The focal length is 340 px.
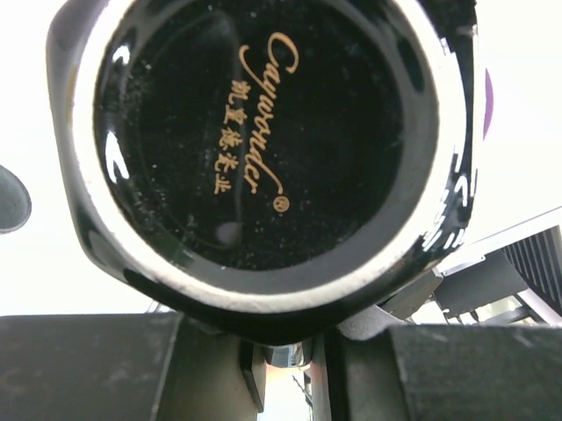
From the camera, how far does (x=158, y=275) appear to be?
0.224 ft

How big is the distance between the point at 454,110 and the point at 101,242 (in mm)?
75

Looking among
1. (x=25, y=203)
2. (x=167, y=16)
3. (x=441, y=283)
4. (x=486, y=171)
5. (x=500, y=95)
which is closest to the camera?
(x=167, y=16)

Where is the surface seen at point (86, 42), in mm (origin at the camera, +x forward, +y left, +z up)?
(64, 37, 32)

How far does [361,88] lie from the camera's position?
2.65 inches

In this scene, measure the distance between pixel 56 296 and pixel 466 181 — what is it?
1.614 ft

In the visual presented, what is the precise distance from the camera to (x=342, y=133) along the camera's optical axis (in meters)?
0.07

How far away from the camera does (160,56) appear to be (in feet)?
0.22

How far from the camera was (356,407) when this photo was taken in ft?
0.10

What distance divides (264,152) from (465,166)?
4.1cm

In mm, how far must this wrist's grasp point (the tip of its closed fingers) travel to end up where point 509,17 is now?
691

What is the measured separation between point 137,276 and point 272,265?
0.090 ft

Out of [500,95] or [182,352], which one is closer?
[182,352]

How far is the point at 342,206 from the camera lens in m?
0.07

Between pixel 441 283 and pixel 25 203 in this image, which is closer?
pixel 25 203

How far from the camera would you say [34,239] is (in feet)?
1.41

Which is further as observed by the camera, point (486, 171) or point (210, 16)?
point (486, 171)

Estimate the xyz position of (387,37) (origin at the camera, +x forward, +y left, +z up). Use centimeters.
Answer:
(6.5, -1.9, 3.3)

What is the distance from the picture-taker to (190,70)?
0.220 feet

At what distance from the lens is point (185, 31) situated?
0.07 m

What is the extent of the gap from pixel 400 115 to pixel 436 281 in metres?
0.42

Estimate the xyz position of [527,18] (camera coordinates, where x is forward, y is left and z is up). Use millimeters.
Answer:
(595, -424, 337)

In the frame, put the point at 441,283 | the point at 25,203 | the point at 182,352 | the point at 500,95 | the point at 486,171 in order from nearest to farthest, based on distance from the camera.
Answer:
the point at 182,352 → the point at 25,203 → the point at 500,95 → the point at 486,171 → the point at 441,283

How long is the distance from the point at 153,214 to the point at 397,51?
0.06m

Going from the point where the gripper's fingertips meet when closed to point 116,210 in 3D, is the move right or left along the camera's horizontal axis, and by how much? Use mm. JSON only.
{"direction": "left", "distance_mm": 35}

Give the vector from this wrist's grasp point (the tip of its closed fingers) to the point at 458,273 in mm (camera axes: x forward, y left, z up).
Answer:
(738, -450, -143)

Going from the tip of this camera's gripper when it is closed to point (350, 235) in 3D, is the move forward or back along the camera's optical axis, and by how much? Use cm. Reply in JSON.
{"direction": "back", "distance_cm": 7.8}
